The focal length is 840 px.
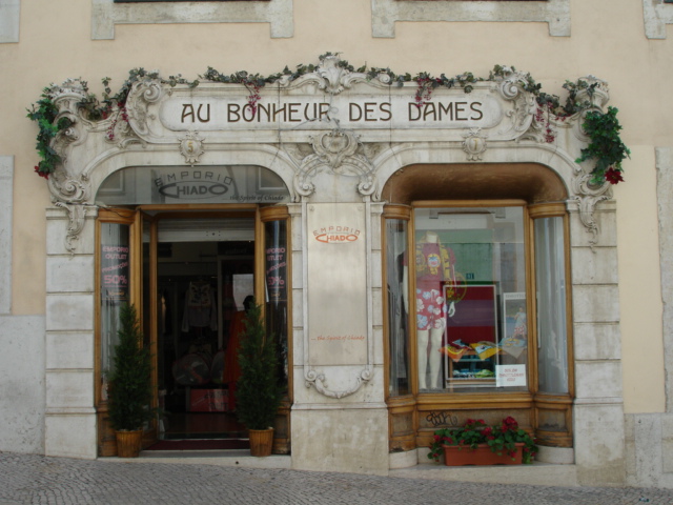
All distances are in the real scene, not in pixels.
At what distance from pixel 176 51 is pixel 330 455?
464 centimetres

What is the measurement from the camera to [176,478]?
834 cm

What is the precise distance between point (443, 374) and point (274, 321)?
1986 millimetres

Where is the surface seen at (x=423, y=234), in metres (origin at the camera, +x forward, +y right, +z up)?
(9.64, 0.99, 0.21)

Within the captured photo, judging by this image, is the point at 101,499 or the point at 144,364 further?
the point at 144,364

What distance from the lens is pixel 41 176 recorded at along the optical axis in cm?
895

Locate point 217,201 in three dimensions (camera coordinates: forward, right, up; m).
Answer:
(9.19, -1.30, 0.55)

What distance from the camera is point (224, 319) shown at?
485 inches

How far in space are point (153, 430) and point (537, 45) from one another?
20.0 feet

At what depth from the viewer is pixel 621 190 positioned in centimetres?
926

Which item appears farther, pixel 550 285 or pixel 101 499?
pixel 550 285

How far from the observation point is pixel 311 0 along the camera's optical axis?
30.4ft

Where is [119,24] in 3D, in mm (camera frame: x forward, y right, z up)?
(9195, -2363, 2478)

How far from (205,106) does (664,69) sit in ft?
16.6

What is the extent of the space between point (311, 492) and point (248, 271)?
4.09m

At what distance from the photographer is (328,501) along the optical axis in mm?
7836

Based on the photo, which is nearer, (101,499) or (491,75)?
(101,499)

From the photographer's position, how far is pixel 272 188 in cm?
912

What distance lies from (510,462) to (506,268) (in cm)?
216

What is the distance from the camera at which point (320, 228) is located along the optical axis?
9008 mm

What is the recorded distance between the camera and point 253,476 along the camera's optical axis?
28.0 ft
